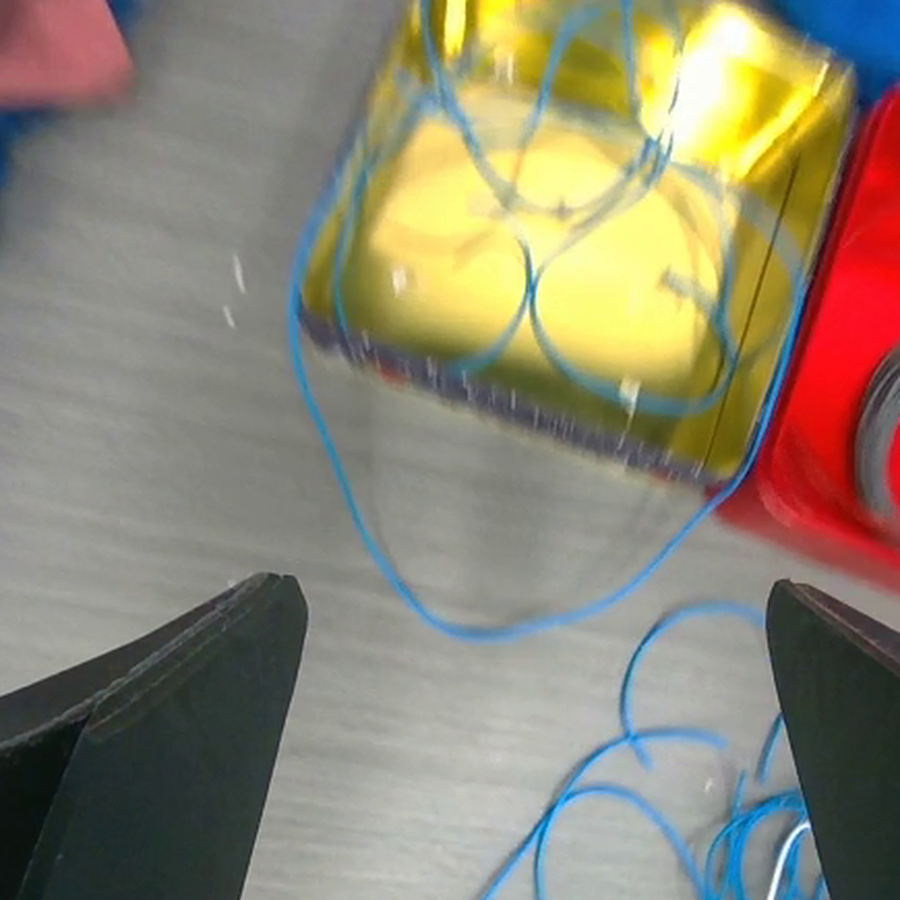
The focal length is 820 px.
**Question:** To spot the gold tin seen at (745, 104) near the beginning of an edge-to-edge sweep of the photo, should the sweep begin at the left or right edge?
**Answer:** right

**Question:** If the gold tin seen at (745, 104) were pushed a little toward the left edge of the frame, would it get farther from the centre?
**Answer:** no

